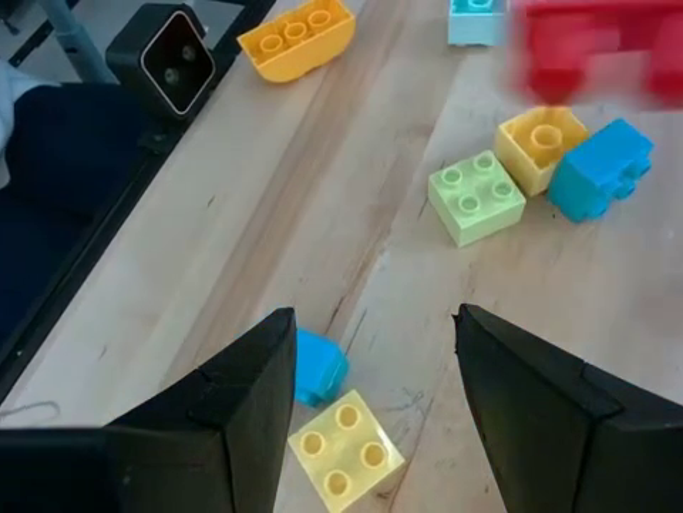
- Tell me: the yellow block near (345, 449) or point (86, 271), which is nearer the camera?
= yellow block near (345, 449)
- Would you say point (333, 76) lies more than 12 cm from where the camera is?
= Yes.
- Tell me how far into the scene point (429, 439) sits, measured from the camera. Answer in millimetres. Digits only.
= 182
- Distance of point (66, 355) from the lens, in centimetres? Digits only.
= 22.5
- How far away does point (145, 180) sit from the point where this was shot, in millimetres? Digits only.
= 264
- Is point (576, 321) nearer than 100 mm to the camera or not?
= No.
